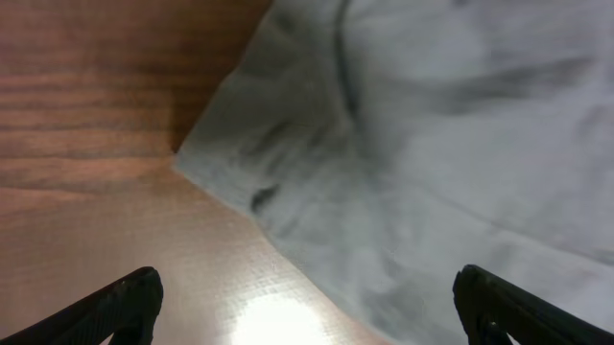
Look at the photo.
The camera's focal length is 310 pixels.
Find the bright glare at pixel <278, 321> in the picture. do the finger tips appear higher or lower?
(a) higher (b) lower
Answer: (a)
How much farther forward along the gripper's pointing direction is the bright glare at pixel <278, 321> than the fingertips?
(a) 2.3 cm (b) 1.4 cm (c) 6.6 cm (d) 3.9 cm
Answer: (c)
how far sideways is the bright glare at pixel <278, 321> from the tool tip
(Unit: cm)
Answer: Left 1.9 cm.
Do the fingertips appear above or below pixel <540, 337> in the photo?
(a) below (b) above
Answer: (b)
